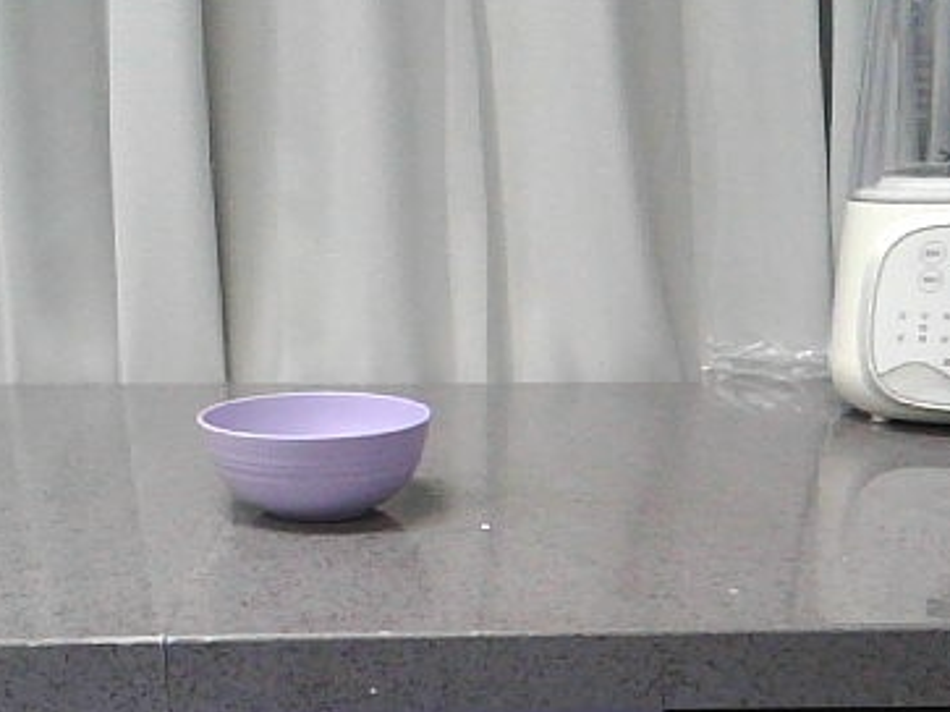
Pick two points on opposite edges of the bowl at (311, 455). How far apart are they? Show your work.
Real size ≈ 11.4 cm
Edge pixels: (213, 455), (420, 455)
Size in the image = 420 - 213 = 207 px
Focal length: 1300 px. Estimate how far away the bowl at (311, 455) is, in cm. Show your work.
Depth = focal length · real size / size in the image = 1300 · 11.4 / 207 = 71.6 cm
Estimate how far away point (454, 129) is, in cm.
114.7
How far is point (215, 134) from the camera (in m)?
1.13
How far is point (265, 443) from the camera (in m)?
0.70
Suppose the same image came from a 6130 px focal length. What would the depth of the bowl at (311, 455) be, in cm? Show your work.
Depth = focal length · real size / size in the image = 6130 · 11.4 / 207 = 337.6 cm
